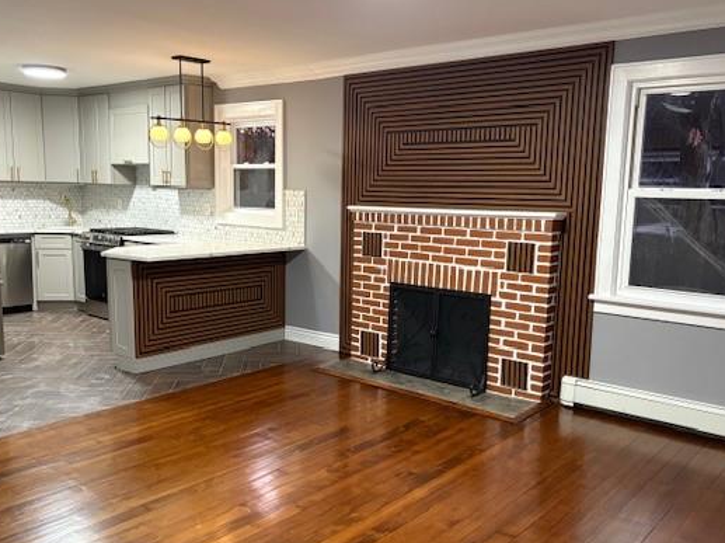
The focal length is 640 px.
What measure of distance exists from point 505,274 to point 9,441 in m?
3.25

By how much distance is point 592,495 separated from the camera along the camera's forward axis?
120 inches

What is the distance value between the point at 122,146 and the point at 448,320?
435cm

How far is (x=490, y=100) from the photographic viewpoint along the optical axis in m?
4.60

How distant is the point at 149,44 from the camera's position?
4789 mm

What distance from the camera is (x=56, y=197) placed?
26.4 feet

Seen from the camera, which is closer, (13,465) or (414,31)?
(13,465)

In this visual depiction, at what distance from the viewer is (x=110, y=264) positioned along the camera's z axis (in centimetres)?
491

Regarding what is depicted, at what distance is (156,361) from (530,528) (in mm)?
3287

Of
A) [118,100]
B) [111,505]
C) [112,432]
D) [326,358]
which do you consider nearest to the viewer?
[111,505]

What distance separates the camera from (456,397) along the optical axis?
14.5 ft

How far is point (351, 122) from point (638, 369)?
2981mm

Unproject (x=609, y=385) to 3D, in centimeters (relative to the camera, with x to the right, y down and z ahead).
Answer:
(162, 75, 418)

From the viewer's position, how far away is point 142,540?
100 inches

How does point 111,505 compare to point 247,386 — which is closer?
point 111,505

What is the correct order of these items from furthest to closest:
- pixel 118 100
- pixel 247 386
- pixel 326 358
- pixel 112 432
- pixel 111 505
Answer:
pixel 118 100 > pixel 326 358 > pixel 247 386 > pixel 112 432 > pixel 111 505

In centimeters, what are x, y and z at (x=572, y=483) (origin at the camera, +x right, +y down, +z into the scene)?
(105, 106, 318)

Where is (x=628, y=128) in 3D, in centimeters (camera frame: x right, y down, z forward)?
(167, -90, 404)

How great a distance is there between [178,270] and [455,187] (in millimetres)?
2265

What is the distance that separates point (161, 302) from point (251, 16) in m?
2.26

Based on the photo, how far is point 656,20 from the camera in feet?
12.5

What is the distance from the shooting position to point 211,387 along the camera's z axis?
181 inches
